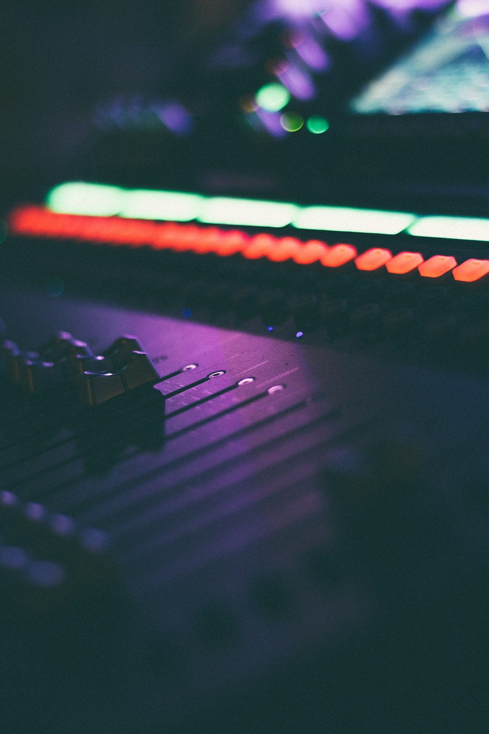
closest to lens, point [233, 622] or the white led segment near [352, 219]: point [233, 622]
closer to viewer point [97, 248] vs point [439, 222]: point [439, 222]
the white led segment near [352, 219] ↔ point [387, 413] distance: 23 cm
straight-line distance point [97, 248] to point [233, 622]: 52 cm
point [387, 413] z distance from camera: 53 cm
